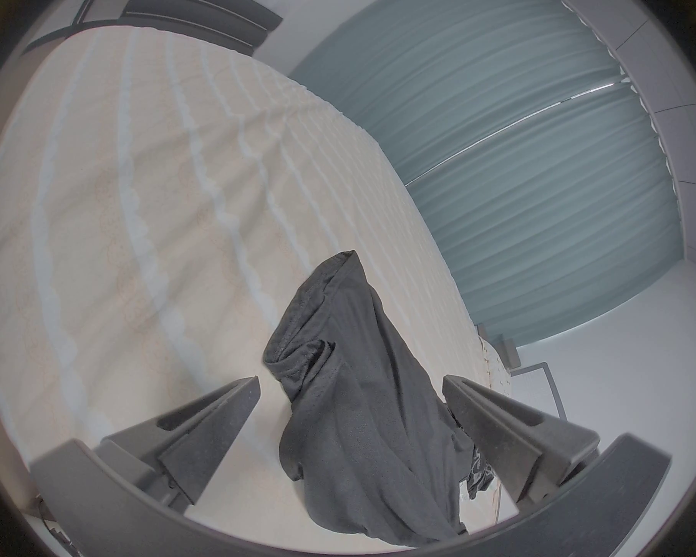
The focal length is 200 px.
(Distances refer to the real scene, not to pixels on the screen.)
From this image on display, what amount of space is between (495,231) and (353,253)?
1.472 metres

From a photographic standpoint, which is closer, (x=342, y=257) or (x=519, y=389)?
(x=342, y=257)

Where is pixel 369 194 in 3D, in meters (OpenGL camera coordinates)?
(0.056, 0.224, -0.505)

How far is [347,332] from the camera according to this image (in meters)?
0.223

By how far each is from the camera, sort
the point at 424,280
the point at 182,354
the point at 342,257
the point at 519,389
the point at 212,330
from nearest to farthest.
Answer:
the point at 182,354, the point at 212,330, the point at 342,257, the point at 424,280, the point at 519,389

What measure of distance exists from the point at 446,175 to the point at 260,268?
5.040 ft

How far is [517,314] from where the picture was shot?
1344mm

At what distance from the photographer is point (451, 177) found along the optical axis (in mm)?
1252

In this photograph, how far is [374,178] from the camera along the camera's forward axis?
0.634m

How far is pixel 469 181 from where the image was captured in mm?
1203

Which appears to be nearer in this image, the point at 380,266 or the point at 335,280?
the point at 335,280

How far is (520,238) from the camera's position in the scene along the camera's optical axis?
1.162 meters

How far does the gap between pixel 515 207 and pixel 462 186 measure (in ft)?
1.370

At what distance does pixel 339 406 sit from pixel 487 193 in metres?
1.594

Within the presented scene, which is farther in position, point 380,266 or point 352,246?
point 380,266

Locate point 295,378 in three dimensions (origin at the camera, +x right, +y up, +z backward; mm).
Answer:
(-44, -83, -152)

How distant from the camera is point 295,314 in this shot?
0.603 ft

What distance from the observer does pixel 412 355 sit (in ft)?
1.020

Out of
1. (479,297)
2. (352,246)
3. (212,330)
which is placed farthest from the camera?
(479,297)

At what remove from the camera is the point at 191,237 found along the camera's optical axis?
130 mm

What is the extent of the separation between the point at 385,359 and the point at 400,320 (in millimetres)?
113

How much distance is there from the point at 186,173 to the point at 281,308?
0.156 metres

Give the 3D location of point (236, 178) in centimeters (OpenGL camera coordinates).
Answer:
(-12.0, 10.8, -18.4)
